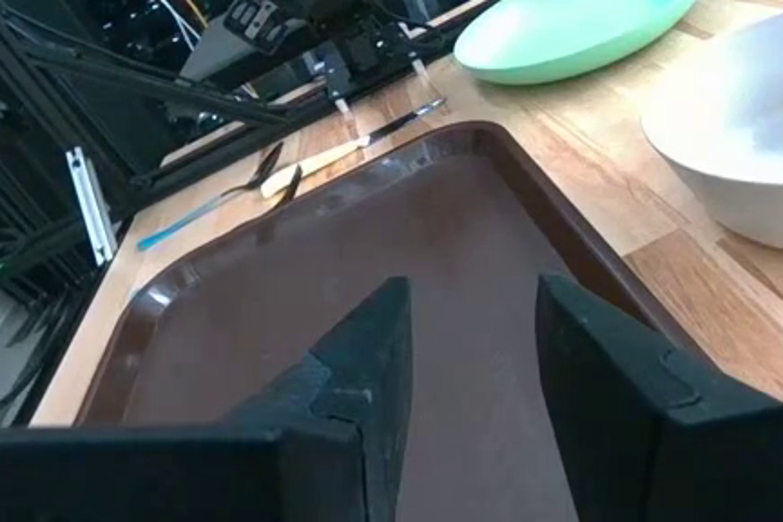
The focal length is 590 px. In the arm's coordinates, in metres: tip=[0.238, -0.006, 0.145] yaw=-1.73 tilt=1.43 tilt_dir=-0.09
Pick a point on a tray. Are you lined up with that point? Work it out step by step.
Tray: pixel (350, 232)
Spot straight below the gripper: below the picture
Error right in the picture ~ -0.143 m
Error up in the picture ~ 0.319 m
Picture right, in the arm's axes = (cos(yaw), sin(yaw)) = (cos(-1.73), sin(-1.73)) = (-0.159, -0.987)
Picture up, in the arm's axes = (-sin(yaw), cos(yaw)) = (0.987, -0.159)
Move = error right * picture right + error up * picture up = -0.143 * (-0.159, -0.987) + 0.319 * (0.987, -0.159) = (0.338, 0.090) m
New position = tip + move = (0.238, -0.006) + (0.338, 0.090) = (0.576, 0.084) m
Length of the move = sqrt(0.338**2 + 0.090**2) = 0.350 m
Lined up (within 0.02 m)? 0.350 >= 0.02, so no
